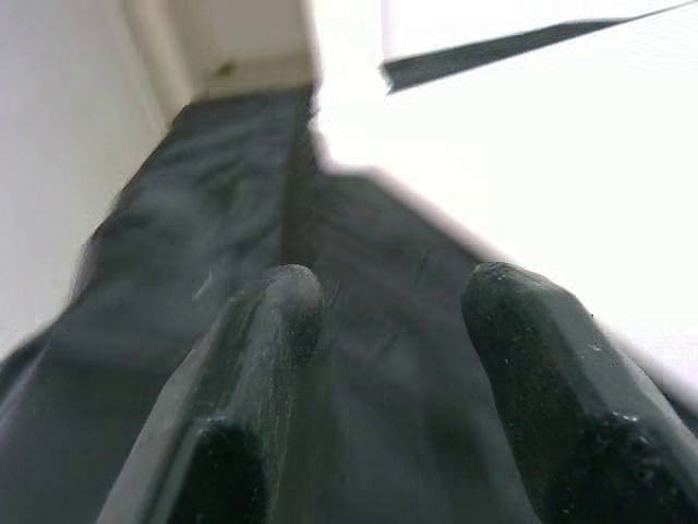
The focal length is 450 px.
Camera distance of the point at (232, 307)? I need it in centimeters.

Roughly 7.8 centimeters.

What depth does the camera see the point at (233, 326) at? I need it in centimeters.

Roughly 7.0 centimeters.

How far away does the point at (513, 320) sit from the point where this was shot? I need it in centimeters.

Roughly 7.8 centimeters.

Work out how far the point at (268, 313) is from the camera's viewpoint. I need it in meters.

Roughly 0.074 meters.

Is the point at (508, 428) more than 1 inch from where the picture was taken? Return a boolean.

True

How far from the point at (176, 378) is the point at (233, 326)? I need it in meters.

Roughly 0.012 meters.

